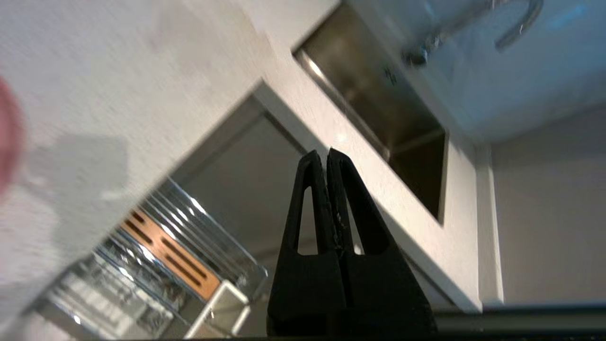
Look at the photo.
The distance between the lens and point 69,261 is 25 cm.
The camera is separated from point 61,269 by 25 cm.
